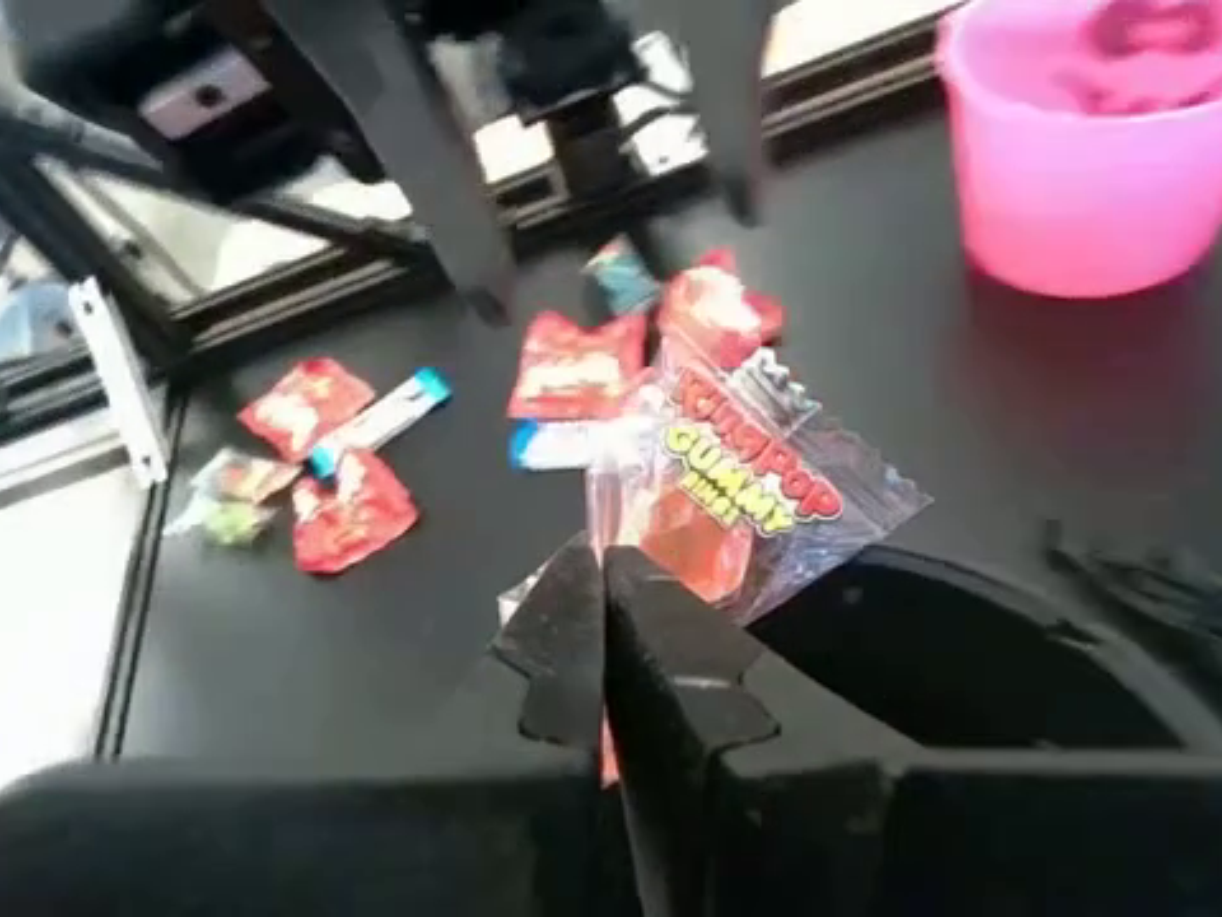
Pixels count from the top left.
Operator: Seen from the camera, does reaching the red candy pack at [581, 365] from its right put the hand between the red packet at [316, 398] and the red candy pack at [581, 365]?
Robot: no
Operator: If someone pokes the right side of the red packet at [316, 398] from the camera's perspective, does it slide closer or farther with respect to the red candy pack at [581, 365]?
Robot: farther
